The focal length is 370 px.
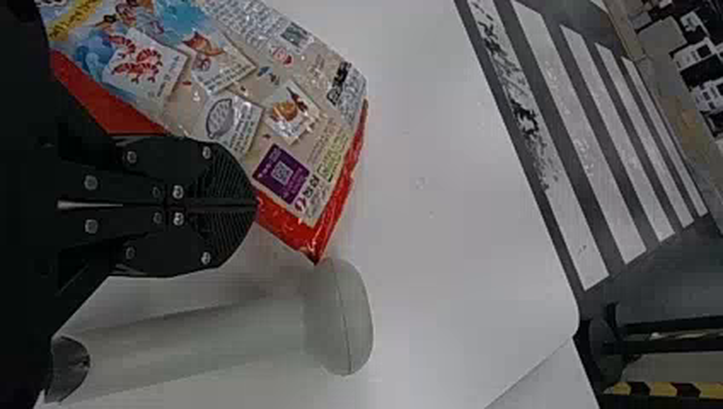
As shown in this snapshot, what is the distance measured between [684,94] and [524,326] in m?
7.818

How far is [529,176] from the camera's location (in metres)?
2.163

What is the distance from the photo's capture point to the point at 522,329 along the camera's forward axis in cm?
39.5

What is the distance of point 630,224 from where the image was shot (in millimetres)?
2891

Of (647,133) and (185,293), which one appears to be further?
(647,133)

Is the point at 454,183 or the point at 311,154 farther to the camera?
the point at 454,183

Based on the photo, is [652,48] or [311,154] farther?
[652,48]

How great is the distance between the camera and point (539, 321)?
0.417 metres

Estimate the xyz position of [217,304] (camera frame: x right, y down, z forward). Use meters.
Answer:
(-0.092, 0.062, 0.227)

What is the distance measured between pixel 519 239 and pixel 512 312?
0.313 ft

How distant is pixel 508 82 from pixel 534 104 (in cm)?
28.3

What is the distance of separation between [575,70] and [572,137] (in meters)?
1.038

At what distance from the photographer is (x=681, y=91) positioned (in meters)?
5.968

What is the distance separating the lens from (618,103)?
3925 mm

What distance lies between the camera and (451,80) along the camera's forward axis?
0.480 m

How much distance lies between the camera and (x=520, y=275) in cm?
42.4

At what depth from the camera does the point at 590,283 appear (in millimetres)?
2161

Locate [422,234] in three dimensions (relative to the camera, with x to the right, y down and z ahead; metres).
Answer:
(0.052, 0.030, 0.352)

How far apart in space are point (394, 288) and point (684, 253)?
4.412 m

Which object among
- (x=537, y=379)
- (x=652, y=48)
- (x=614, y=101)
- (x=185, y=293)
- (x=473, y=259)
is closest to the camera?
(x=185, y=293)

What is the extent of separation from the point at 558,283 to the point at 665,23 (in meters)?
6.478

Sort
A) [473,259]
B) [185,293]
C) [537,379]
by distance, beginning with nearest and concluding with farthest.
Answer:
[185,293], [473,259], [537,379]

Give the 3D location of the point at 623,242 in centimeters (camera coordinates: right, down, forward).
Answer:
(185.9, 29.1, 266.9)
